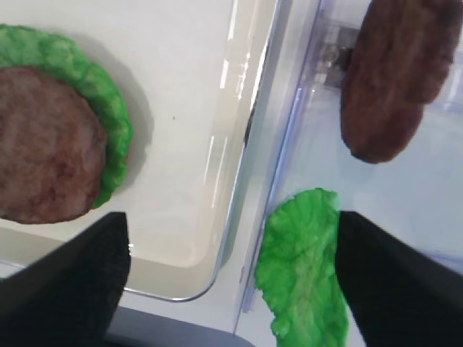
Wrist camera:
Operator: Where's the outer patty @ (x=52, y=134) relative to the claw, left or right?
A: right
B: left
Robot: B
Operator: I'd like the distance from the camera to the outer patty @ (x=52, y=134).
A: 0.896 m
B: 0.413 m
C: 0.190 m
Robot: C
